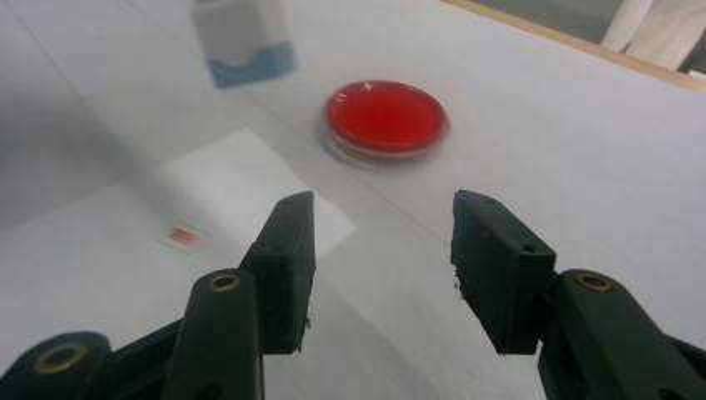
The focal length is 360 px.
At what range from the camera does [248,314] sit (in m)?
0.060

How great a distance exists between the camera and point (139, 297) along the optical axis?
0.145m

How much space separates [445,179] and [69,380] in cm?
18.6

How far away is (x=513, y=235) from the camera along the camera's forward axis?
7.4cm

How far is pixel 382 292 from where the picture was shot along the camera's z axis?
0.505 ft

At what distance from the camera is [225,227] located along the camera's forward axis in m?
0.173

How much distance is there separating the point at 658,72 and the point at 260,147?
16.19 inches

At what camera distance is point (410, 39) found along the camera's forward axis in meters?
0.342

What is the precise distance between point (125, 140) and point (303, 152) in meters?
0.106

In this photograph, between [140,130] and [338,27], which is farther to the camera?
[338,27]

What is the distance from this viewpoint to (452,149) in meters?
0.227

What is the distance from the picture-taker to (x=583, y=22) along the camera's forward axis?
4.452 feet

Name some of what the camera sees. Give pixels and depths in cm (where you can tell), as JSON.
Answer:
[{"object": "box", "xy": [245, 45]}, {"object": "dish", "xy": [385, 117], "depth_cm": 22.4}, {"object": "slip", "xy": [183, 235], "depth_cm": 16.8}]

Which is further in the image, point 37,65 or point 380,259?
point 37,65

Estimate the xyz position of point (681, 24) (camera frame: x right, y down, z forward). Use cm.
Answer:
(208.0, -110.6, 227.9)

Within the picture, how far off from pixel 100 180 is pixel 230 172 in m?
0.066

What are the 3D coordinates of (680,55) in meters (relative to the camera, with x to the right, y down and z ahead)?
(1.755, -0.768, 1.929)
